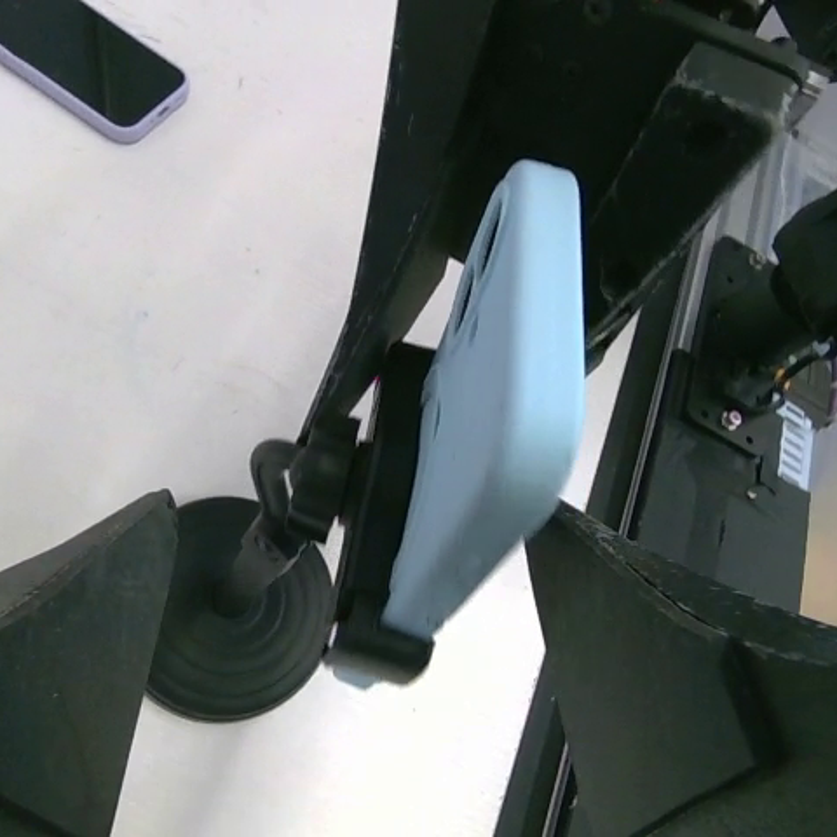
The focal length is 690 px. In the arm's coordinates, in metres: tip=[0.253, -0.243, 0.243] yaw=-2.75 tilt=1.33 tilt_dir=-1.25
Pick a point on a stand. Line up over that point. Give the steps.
Stand: at (239, 628)
Spot straight below the gripper: (309, 548)
Gap right in the picture ≈ 0.009 m (measured parallel to the ground, though from here the point appears left of the landing spot)
Gap up in the picture ≈ 0.007 m (measured parallel to the ground, though from here the point appears below the landing spot)
Picture right, in the arm's axes = (cos(yaw), sin(yaw)) = (cos(-2.75), sin(-2.75)) = (-0.924, -0.382)
Picture up, in the arm's axes = (-sin(yaw), cos(yaw)) = (0.382, -0.924)
Move = gap right × picture right + gap up × picture up = 0.009 × (-0.924, -0.382) + 0.007 × (0.382, -0.924) = (-0.006, -0.010) m
Target = tip + move = (0.253, -0.243) + (-0.006, -0.010) = (0.247, -0.253) m
Distance to move = √((-0.006)² + (-0.010)²) = 0.012 m
Lined up already (within 0.02 m)? 0.012 < 0.02, so yes
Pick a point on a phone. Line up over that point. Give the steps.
Phone: at (501, 401)
Spot straight below the gripper: (309, 548)
Gap right in the picture ≈ 0.008 m
Gap up in the picture ≈ 0.002 m
Picture right, in the arm's axes = (cos(yaw), sin(yaw)) = (cos(-2.75), sin(-2.75)) = (-0.924, -0.382)
Picture up, in the arm's axes = (-sin(yaw), cos(yaw)) = (0.382, -0.924)
Move = gap right × picture right + gap up × picture up = 0.008 × (-0.924, -0.382) + 0.002 × (0.382, -0.924) = (-0.007, -0.005) m
Target = tip + move = (0.253, -0.243) + (-0.007, -0.005) = (0.246, -0.248) m
Distance to move = √((-0.007)² + (-0.005)²) = 0.009 m
Lined up already (within 0.02 m)? 0.009 < 0.02, so yes
